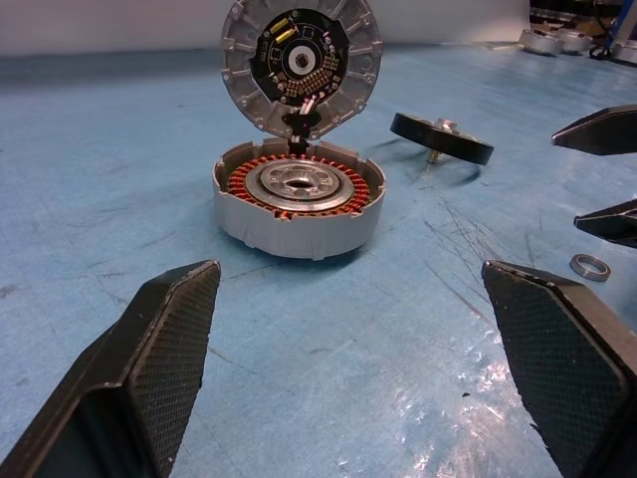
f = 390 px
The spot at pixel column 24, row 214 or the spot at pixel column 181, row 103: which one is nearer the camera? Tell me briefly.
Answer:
The spot at pixel column 24, row 214 is closest.
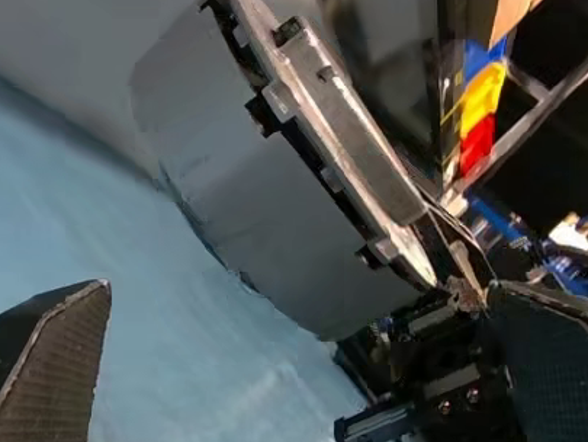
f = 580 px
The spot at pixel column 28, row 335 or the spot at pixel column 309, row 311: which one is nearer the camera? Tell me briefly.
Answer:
The spot at pixel column 28, row 335 is closest.
